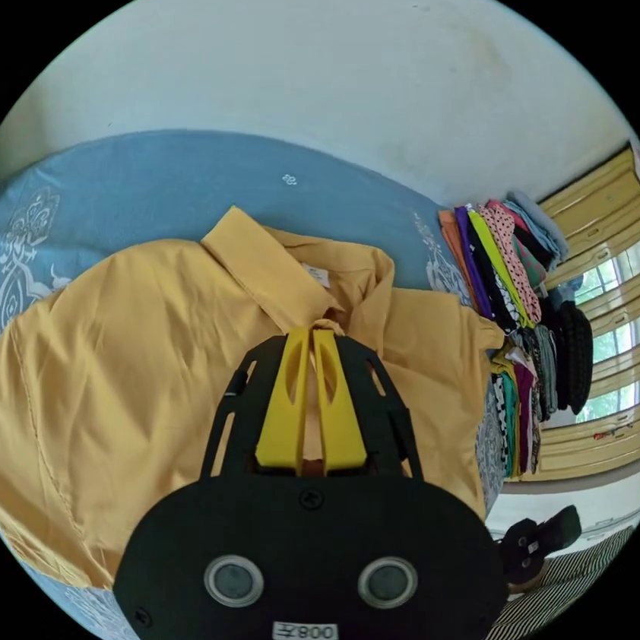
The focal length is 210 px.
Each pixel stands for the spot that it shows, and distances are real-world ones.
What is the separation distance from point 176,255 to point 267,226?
118mm

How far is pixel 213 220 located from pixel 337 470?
268mm

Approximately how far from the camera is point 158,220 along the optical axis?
0.613 ft

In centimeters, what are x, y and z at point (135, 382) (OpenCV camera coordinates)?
(-14.9, 4.7, 12.8)

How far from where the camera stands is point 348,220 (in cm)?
34.7

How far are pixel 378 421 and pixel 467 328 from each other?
0.498m

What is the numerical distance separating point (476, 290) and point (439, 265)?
0.499 ft

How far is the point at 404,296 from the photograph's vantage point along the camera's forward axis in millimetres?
319

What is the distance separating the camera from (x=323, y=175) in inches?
14.26

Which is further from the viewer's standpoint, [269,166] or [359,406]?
[269,166]

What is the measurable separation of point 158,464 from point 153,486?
2.1 centimetres

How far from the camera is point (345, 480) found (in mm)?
48

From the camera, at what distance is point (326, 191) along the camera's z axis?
34.6cm

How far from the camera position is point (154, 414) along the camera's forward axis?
0.419 feet

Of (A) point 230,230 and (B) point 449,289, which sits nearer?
(A) point 230,230

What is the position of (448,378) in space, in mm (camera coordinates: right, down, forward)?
(235, 103, 342)

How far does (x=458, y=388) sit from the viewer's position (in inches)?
14.04

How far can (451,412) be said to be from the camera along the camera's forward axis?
321mm

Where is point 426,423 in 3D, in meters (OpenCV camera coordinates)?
(0.164, 0.153, 0.278)

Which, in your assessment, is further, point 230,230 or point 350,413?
point 230,230

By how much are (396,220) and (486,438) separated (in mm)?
580

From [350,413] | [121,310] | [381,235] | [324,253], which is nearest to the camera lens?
[350,413]

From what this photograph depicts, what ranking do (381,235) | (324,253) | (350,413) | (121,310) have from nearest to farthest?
(350,413)
(121,310)
(324,253)
(381,235)
